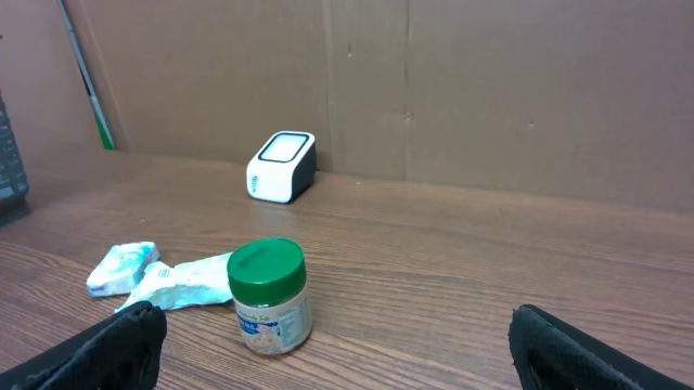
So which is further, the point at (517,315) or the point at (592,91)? Depth comparison of the point at (517,315) and the point at (592,91): the farther is the point at (592,91).
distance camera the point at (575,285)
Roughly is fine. By my estimate, the point at (575,285) is 37cm from the camera.
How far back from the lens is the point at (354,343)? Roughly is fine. Measured from the camera, the point at (354,343) is 32cm away.
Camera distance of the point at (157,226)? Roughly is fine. The range from the camera to the point at (157,226) is 54cm.
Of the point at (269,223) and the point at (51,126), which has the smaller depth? Between the point at (269,223) and the point at (51,126), the one that comes first in depth is the point at (269,223).
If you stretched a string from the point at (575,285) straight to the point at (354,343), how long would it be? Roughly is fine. Measured point to point, the point at (575,285) and the point at (354,343) are 25cm apart.
